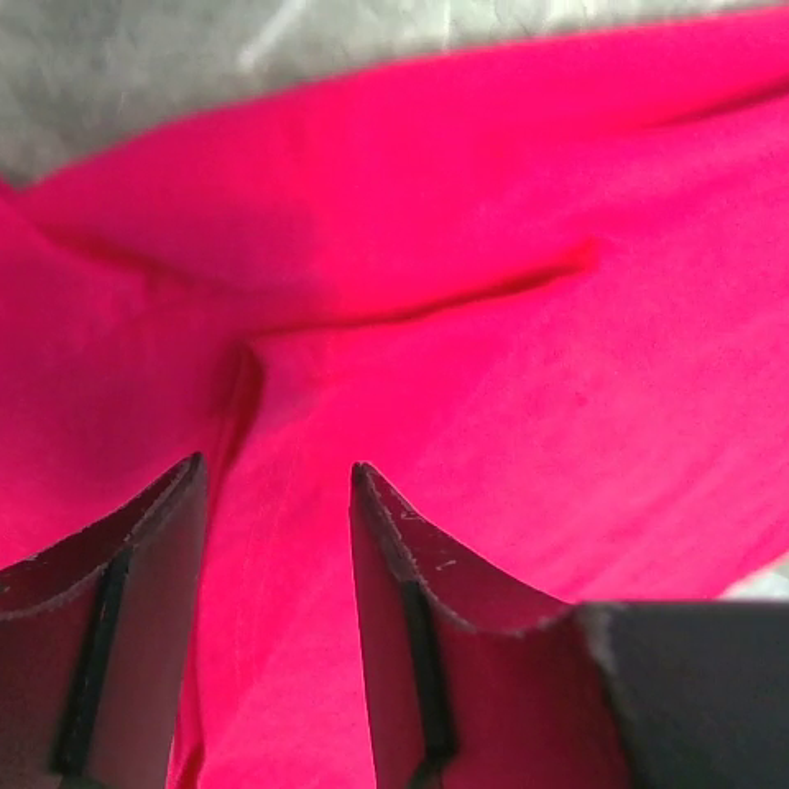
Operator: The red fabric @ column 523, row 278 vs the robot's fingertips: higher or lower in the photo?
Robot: In the photo, the red fabric @ column 523, row 278 appears higher than the robot's fingertips.
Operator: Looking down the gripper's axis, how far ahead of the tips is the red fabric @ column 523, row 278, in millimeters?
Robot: Close to 61 mm.
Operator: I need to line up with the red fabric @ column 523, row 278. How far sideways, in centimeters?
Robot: About 6.7 cm to the right, I think.
